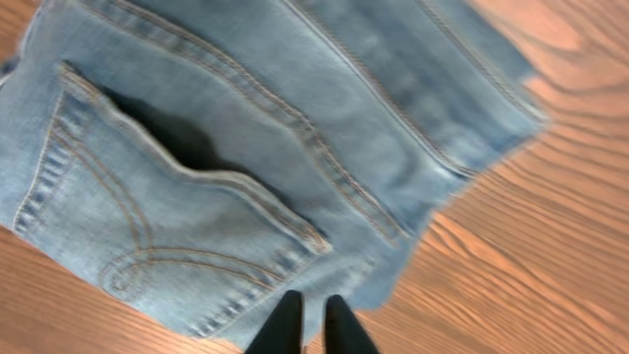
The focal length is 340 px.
* **the denim left/right from fingers:** left by 1.8 in
* **the back pocket depth along approach from fingertips:** 3.9 in
* **the back pocket lateral offset relative to the gripper:** left by 3.3 in
* **the denim forward offset from the gripper tips along the tool axis:** 4.6 in
